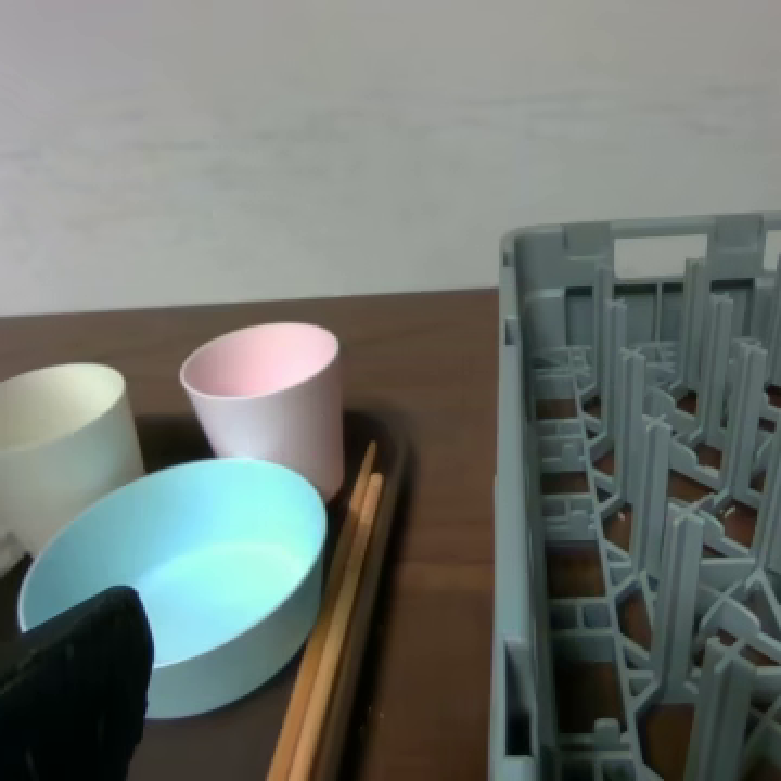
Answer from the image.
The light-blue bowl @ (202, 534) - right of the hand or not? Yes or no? No.
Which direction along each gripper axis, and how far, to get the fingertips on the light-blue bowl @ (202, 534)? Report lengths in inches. Left 5.3 inches / down 5.2 inches / forward 8.0 inches.
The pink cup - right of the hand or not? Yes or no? No.
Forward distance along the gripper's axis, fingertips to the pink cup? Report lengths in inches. 10.4 inches.
